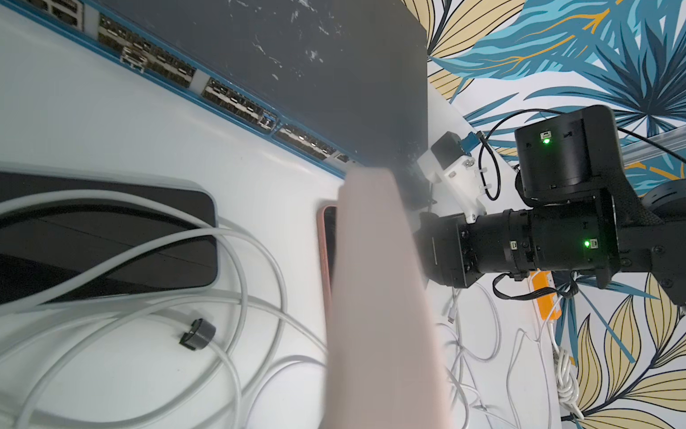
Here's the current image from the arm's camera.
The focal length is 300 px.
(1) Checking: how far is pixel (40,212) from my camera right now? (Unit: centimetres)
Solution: roughly 18.3 cm
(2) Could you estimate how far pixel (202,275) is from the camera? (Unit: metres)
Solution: roughly 0.228 m
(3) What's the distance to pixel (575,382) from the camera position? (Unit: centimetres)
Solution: roughly 62.7 cm
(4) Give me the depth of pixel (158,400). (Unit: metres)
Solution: roughly 0.197 m
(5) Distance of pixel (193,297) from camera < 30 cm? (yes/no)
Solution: yes
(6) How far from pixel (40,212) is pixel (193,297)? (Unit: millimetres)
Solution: roughly 96 mm
